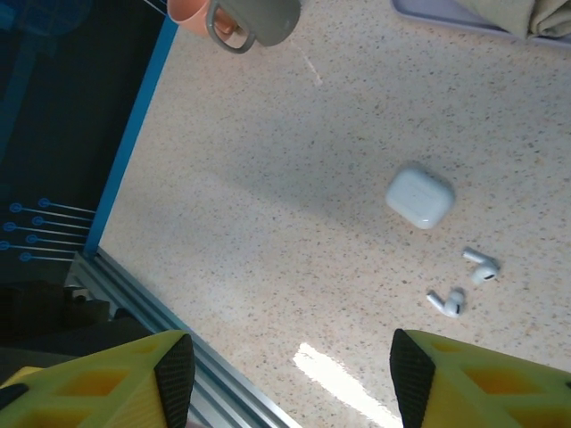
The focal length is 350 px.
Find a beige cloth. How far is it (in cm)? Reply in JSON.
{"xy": [528, 18], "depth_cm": 27.8}
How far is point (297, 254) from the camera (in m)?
0.41
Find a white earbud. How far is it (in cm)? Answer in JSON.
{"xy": [452, 308], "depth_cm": 29.7}
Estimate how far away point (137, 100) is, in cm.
70.4
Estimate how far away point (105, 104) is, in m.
0.68
